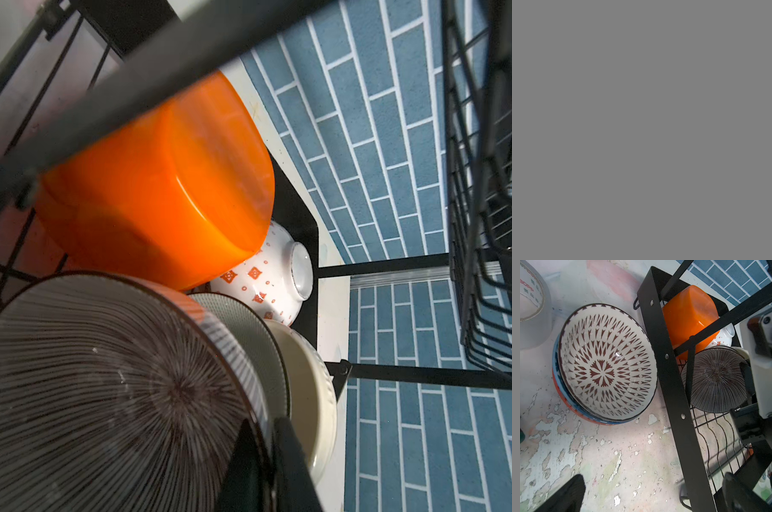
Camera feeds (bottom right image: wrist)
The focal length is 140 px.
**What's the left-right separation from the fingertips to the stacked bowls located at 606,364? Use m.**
0.059 to the left

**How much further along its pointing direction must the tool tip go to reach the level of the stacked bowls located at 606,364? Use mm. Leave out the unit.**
127

